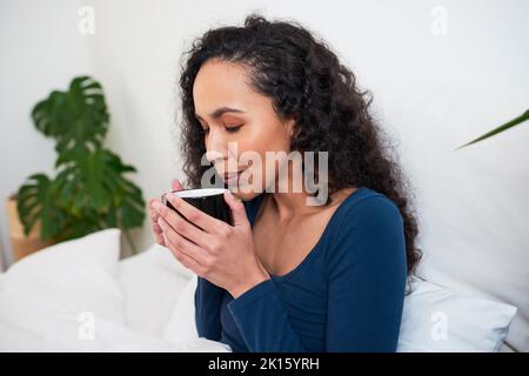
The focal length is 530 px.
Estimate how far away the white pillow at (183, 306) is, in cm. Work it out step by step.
Edges: (191, 277), (193, 340)
True size ~ 14.2 cm
Apparent size = sqrt((193 - 191)**2 + (340 - 277)**2) = 63 px
Depth = focal length * true size / apparent size = 530 * 14.2 / 63 = 119.5 cm
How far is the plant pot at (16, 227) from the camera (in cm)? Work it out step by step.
Edges: (10, 196), (36, 251)
True size ~ 26.4 cm
Apparent size = sqrt((36 - 10)**2 + (251 - 196)**2) = 61 px
Depth = focal length * true size / apparent size = 530 * 26.4 / 61 = 229.4 cm
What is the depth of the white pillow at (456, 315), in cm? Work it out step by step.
Edges: (402, 313), (515, 313)
True size ~ 20.0 cm
Apparent size = 515 - 402 = 113 px
Depth = focal length * true size / apparent size = 530 * 20.0 / 113 = 93.8 cm
